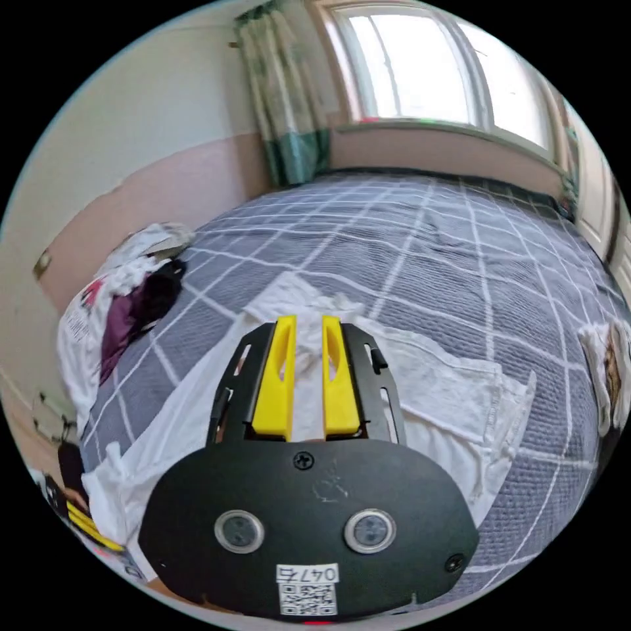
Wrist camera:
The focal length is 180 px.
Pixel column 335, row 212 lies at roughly 52.0 centimetres from the camera.
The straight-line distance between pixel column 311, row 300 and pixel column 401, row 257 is 20.3 centimetres.
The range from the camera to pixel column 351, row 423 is 6.0 centimetres.
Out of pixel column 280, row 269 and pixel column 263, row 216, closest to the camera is pixel column 280, row 269.
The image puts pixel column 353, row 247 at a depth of 36.3 centimetres.
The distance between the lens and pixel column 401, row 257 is 32.3 centimetres.
